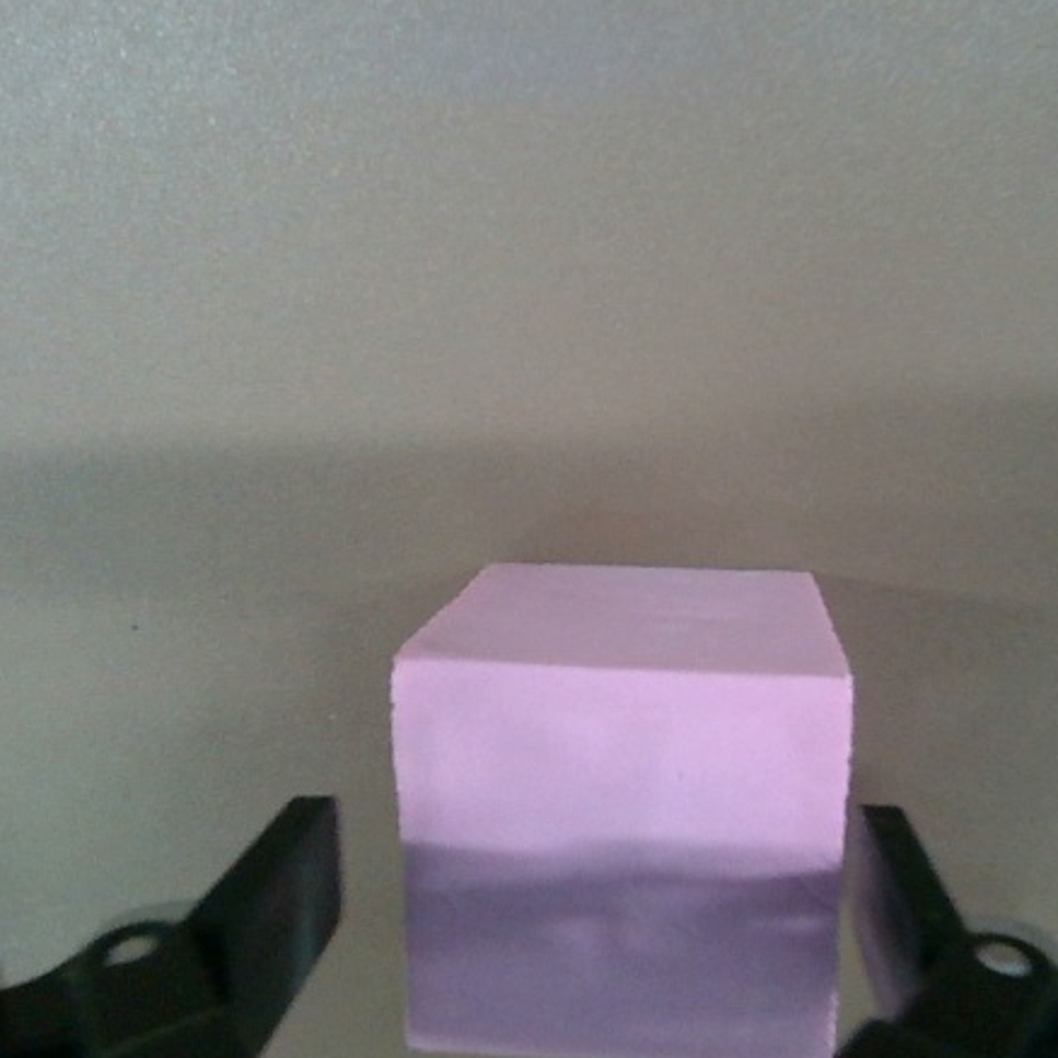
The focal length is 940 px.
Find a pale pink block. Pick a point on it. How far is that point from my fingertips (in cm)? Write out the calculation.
Where the fingertips would meet: pixel (598, 857), depth: about 16.4 cm
Pale pink block: pixel (619, 740), depth: about 12.0 cm
Ahead = object depth - fingertip depth = 12.0 - 16.4 = -4.4 cm
Right of the fingertips: about 0.6 cm
Down from the fingertips: about -3.2 cm
Distance = sqrt(ahead^2 + right^2 + down^2) = sqrt((-4.4)^2 + 0.6^2 + (-3.2)^2) = 5.5 cm
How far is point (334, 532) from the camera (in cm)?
17.8
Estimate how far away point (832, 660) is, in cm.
12.5
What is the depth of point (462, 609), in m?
0.146
